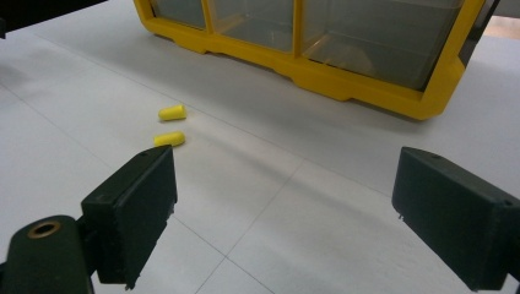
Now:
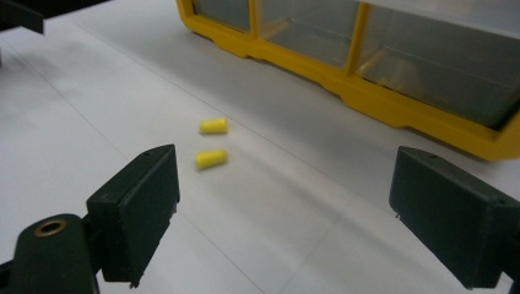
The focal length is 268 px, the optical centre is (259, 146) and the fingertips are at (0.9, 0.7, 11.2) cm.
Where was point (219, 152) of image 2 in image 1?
[177, 135]
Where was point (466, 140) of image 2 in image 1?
[399, 103]
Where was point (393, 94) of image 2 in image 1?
[336, 70]
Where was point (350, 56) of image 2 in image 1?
[294, 40]
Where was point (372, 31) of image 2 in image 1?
[313, 16]
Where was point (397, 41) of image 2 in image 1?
[341, 25]
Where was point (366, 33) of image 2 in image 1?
[306, 18]
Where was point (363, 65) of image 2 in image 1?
[309, 48]
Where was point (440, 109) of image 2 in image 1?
[377, 80]
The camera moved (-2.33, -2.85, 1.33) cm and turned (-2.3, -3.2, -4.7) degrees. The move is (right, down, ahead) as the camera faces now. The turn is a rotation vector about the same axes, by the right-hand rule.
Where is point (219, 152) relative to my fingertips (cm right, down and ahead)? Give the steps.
In image 1: (177, 135)
Lens distortion: small
Corrected for the turn = (177, 135) rotated by (2.3, 3.2, 4.7) degrees = (194, 118)
Disparity in y = 118 - 152 = -34 px
Pixels from centre = 118 - 146 = -28 px
Depth = (focal length · move down - pixels from centre · move ahead) / disparity = (268 · (-2.85) - (-28) · 1.33) / (-34) = (-763.8 - (-37.24)) / (-34) = -726.56 / (-34) = 21.4 cm
Right of the camera = (x - centre x) · depth / focal length = (219 - 259) · 21.4 / 268 = -3.2 cm
Down from the camera = (y - centre y) · depth / focal length = (152 - 146) · 21.4 / 268 = 0.5 cm
Offset = (right, down, depth) - fingertips = (-3.2, 0.5, 21.4) - (0.9, 0.7, 11.2) = (-4.1, -0.2, 10.2) cm
If I closed now, would that point be between the fingertips? no
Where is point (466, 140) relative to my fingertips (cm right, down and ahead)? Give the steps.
In image 1: (399, 103)
Lens distortion: small
Corrected for the turn = (399, 103) rotated by (2.3, 3.2, 4.7) degrees = (423, 103)
Disparity in x = 423 - 466 = -43 px
Pixels from centre = 423 - 259 = 164 px
Depth = (focal length · move right - pixels from centre · move ahead) / disparity = (268 · (-2.33) - 164 · 1.33) / (-43) = (-624.44 - 218.12) / (-43) = -842.56 / (-43) = 19.6 cm
Right of the camera ≈ 15.4 cm
Down from the camera ≈ -0.5 cm
Offset = (right, down, depth) - fingertips = (15.4, -0.5, 19.6) - (0.9, 0.7, 11.2) = (14.5, -1.2, 8.4) cm
If I closed now, would that point be between the fingertips? no
